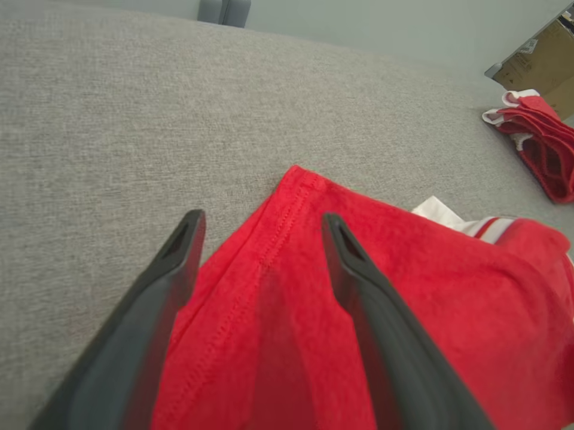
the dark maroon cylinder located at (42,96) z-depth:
not in this picture
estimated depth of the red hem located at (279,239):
6.0 inches
